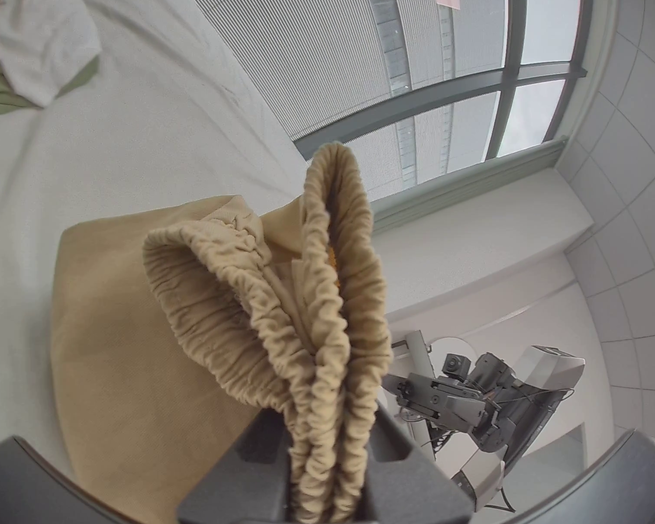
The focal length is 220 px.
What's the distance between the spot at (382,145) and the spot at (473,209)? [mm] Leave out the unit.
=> 1199
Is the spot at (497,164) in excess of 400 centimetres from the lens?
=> no
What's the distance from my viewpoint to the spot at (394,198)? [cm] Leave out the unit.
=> 175.5
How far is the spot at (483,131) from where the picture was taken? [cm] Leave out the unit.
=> 144.7
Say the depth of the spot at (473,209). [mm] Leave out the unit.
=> 1918
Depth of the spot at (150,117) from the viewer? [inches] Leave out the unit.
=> 8.3
